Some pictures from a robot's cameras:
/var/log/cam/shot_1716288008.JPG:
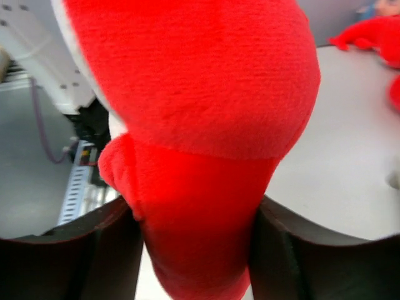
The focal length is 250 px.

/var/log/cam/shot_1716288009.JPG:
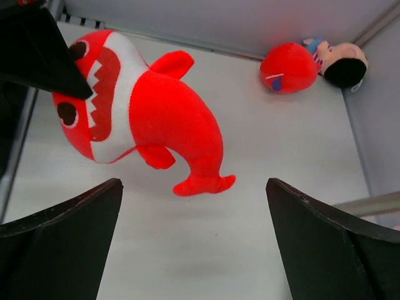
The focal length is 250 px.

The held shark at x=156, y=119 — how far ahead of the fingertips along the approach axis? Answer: Approximately 9.1 cm
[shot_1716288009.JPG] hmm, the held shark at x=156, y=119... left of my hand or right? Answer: Left
